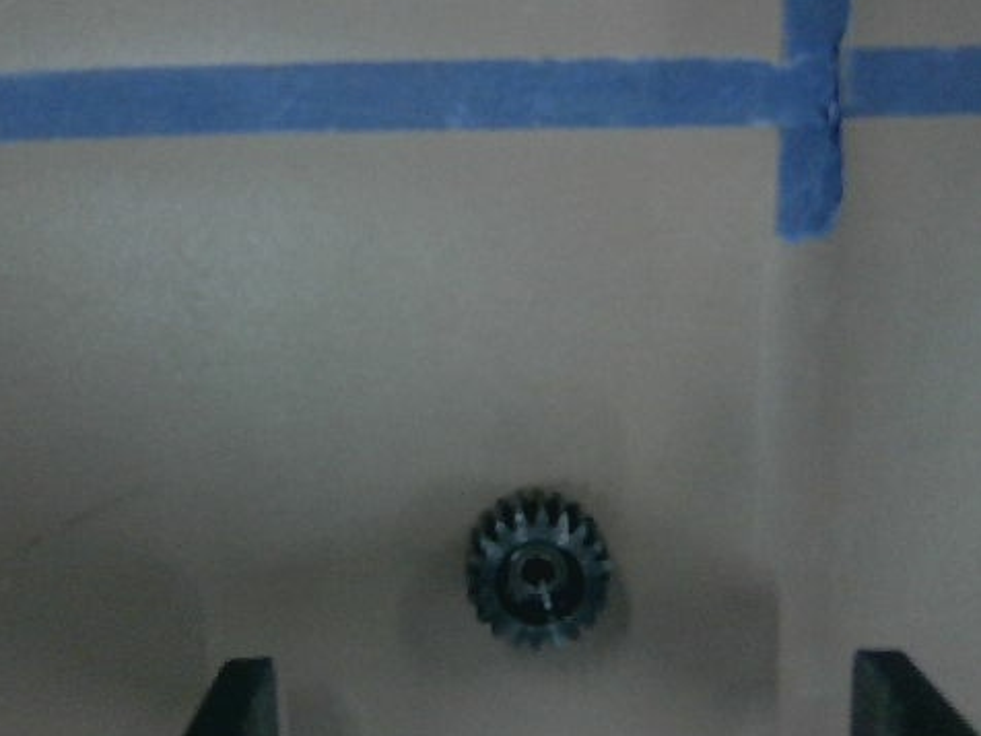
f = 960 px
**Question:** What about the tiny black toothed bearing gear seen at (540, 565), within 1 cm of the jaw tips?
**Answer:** No

